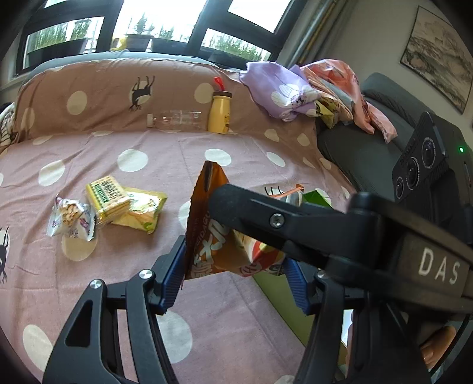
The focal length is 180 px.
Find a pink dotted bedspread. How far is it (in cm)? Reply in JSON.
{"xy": [124, 271], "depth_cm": 18.6}
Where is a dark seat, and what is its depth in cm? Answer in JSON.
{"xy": [369, 148], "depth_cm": 66.1}
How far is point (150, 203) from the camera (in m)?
0.25
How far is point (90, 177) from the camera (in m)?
0.25
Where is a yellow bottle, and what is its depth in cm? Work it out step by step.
Position in the image: (219, 113)
Endpoints: (209, 111), (230, 112)
Size in the image = √((230 − 209)² + (112 − 111)²) = 21 px
True size ≈ 6.4 cm
Distance from the camera = focal length × true size / size in the image = 180 × 6.4 / 21 = 54.9 cm
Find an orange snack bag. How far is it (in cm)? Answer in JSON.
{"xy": [206, 237], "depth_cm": 9.3}
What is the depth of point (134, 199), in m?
0.25
